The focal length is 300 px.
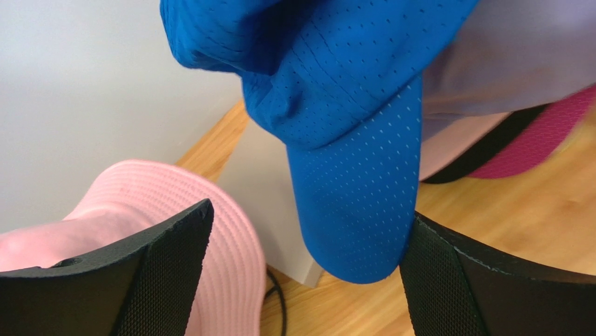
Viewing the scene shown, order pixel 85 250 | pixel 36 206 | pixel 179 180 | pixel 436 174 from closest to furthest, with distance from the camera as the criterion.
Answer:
pixel 85 250 → pixel 179 180 → pixel 436 174 → pixel 36 206

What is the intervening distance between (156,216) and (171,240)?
15.7 centimetres

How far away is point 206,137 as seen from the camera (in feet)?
1.817

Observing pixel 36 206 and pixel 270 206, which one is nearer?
pixel 270 206

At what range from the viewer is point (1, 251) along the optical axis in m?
0.181

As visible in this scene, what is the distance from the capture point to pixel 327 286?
31.8 centimetres

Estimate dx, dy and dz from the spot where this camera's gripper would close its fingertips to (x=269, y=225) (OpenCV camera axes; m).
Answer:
(-0.039, 0.049, 0.225)

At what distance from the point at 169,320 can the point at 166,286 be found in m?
0.013

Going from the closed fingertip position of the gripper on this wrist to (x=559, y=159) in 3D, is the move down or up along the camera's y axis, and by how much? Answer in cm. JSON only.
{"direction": "up", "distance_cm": 2.9}

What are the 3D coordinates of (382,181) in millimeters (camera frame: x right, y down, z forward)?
(29, 4, 111)

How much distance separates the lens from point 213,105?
0.533 metres

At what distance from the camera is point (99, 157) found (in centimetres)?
50.0

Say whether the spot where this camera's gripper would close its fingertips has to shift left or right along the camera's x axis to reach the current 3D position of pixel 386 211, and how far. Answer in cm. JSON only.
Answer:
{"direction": "right", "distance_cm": 3.3}

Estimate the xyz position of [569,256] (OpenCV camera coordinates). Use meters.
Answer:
(0.206, 0.066, 0.230)

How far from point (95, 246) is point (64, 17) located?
13.04 inches

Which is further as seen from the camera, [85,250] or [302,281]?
[302,281]

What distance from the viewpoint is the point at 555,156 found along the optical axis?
0.263 m

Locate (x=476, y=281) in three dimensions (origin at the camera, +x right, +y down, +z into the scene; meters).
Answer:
(0.044, 0.028, 0.076)

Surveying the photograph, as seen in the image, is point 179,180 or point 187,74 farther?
point 187,74

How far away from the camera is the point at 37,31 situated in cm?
36.7

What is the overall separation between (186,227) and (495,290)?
0.101 m

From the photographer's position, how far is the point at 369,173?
0.112 metres

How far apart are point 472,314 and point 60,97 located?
53.3cm

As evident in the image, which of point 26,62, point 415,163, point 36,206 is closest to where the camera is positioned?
point 415,163

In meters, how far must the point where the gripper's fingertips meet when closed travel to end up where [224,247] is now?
0.124

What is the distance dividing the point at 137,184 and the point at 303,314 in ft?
0.686

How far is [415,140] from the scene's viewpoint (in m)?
0.098
